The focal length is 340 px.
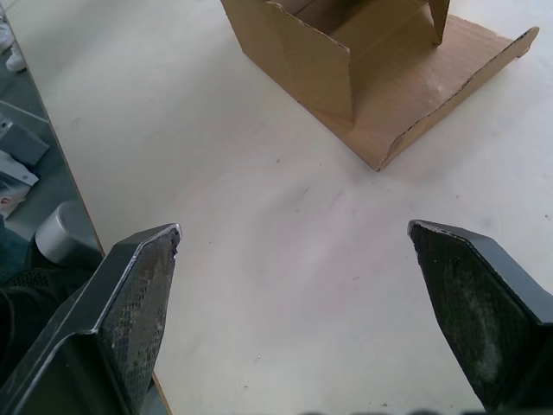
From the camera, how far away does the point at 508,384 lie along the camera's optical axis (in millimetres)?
63

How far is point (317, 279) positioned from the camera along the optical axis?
5.78 inches

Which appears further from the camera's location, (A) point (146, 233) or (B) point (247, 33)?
(B) point (247, 33)

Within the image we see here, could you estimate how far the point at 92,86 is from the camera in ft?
0.851

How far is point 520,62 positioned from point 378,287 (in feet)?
0.406

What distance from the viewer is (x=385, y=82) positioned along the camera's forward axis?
0.570 ft

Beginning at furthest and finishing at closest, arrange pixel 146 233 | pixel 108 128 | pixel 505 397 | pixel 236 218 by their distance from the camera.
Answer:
pixel 108 128
pixel 236 218
pixel 146 233
pixel 505 397

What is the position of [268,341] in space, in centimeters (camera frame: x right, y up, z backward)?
(-0.3, -5.6, -14.3)

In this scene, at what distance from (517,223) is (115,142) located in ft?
0.744

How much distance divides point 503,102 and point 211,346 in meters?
0.169

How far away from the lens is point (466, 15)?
176mm

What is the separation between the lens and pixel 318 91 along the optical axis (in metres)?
0.163

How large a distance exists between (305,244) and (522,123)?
0.107 metres

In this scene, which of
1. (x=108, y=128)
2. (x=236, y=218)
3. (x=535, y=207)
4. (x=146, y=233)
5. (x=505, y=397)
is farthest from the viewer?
(x=108, y=128)

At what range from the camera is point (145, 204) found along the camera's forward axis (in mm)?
197

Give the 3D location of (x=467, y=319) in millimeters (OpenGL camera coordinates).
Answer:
(42, -24, -75)

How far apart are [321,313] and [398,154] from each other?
0.262 feet

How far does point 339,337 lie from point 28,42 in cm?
37.4

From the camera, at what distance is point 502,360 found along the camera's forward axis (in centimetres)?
6.4

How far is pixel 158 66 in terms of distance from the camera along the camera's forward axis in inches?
9.58

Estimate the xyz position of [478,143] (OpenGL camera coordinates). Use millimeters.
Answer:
(88, 29, -148)

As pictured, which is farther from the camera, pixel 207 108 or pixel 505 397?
pixel 207 108

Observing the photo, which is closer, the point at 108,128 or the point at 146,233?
the point at 146,233
